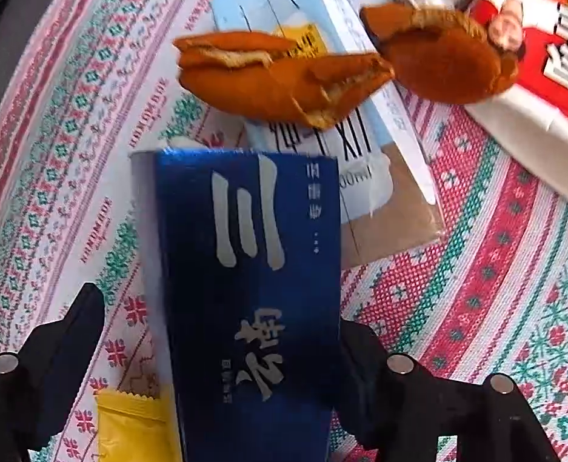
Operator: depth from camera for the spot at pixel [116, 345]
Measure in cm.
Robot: approximately 17.9 centimeters
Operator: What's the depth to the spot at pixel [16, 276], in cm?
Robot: approximately 22.2 centimeters
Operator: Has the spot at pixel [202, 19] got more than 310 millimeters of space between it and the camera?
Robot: no
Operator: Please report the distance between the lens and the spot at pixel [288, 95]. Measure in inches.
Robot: approximately 4.1 inches
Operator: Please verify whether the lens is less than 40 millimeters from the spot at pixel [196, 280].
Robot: no
